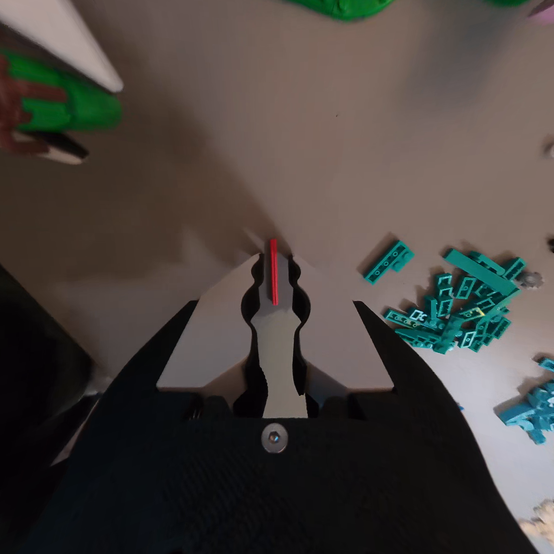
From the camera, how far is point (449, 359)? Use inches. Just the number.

7.5

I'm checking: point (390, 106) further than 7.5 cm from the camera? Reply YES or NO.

YES

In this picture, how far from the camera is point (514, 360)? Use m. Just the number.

0.190

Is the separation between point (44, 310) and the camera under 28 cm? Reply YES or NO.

YES

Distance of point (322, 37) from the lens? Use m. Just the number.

0.112

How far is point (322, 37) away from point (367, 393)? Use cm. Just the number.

15.5

